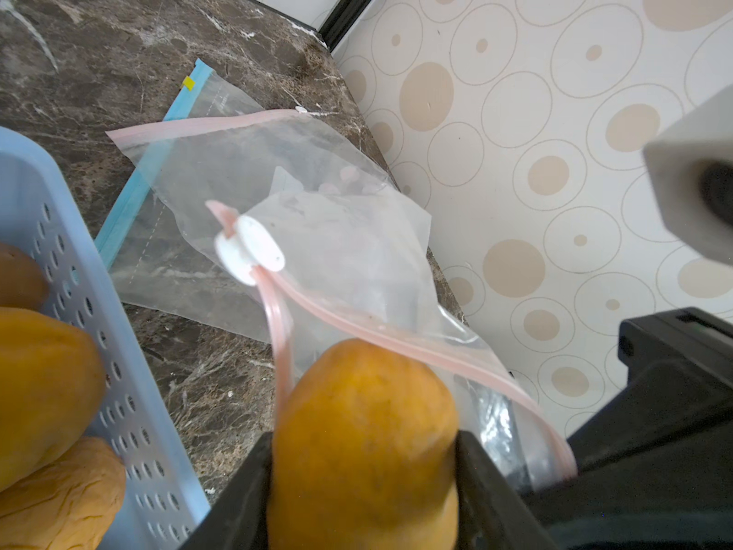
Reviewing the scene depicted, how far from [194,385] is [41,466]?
10.7cm

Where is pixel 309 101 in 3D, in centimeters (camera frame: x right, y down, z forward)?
(-8.4, -23.9, 45.1)

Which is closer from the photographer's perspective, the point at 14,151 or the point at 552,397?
the point at 14,151

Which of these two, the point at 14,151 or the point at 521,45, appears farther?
the point at 521,45

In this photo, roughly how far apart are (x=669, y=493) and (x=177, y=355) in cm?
24.8

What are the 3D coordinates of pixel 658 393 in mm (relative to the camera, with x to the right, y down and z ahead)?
(88, 34, 93)

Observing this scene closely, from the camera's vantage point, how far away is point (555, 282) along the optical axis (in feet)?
1.775

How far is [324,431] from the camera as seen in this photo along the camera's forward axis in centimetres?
7.1

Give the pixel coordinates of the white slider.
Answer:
(250, 250)

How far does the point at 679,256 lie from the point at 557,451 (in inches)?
21.41

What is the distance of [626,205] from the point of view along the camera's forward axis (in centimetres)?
46.4

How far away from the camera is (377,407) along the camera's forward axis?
0.073 metres

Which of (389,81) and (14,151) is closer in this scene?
(14,151)

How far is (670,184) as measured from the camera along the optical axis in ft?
0.243

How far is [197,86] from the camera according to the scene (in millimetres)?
309

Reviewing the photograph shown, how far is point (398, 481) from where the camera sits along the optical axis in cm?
6.8

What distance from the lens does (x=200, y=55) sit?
328mm

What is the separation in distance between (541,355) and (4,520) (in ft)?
2.196
